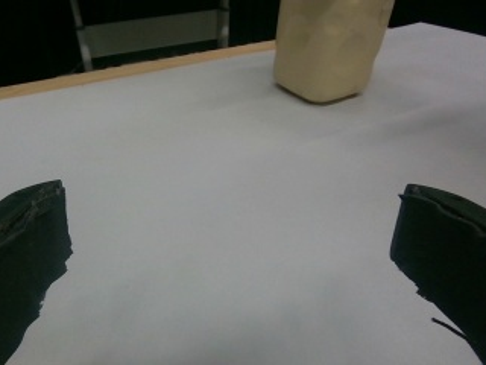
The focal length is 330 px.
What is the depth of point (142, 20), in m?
1.622
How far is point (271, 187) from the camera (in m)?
0.233
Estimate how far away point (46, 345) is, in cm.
14.9
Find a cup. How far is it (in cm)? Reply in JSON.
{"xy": [331, 47], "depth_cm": 29.4}
